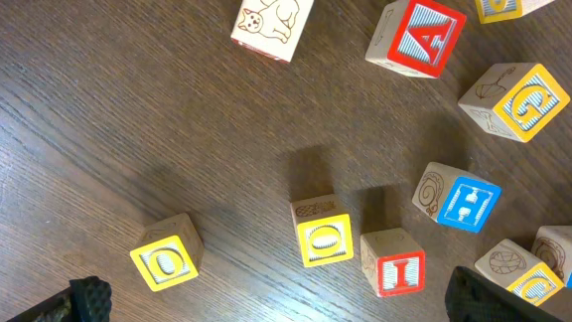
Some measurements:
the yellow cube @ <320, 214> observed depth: 188 mm
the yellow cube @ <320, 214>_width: 31 mm
